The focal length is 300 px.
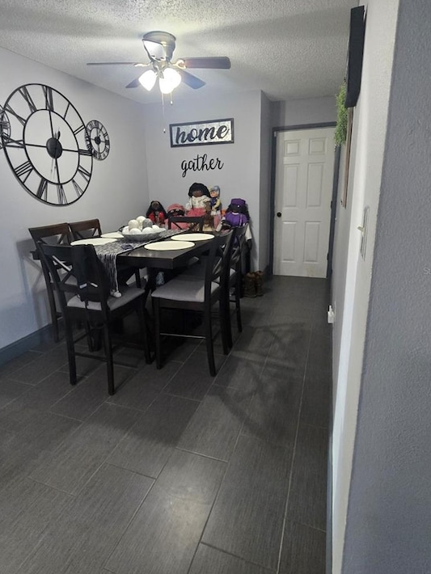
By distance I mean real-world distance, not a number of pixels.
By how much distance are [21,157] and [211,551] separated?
283cm

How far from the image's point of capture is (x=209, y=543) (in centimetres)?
120

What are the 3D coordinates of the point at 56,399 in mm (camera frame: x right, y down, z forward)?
(-1028, 719, 1955)

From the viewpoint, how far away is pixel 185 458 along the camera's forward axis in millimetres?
1547

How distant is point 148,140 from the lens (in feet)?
13.1

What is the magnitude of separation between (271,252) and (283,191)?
872 millimetres

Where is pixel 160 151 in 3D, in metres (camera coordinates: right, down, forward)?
(-0.75, -1.86, 4.00)

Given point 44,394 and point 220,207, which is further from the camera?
point 220,207

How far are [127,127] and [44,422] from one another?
3.35 meters

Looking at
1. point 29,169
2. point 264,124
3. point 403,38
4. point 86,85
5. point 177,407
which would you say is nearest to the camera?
point 403,38

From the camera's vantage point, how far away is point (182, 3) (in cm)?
167

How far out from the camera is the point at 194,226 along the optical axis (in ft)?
10.9

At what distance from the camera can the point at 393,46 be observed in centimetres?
42

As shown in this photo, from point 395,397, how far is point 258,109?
364 centimetres

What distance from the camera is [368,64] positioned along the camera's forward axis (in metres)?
0.93

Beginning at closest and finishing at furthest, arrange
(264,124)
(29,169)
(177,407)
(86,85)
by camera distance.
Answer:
(177,407) → (29,169) → (86,85) → (264,124)

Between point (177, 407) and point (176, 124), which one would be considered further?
point (176, 124)

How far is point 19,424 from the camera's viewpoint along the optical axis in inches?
69.2

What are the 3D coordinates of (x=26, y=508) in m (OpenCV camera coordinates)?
(-0.81, 0.94, 1.32)

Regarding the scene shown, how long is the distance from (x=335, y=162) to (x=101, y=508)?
402cm

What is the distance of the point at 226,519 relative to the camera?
4.21ft

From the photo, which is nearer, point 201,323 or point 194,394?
point 194,394

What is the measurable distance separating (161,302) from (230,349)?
740 millimetres
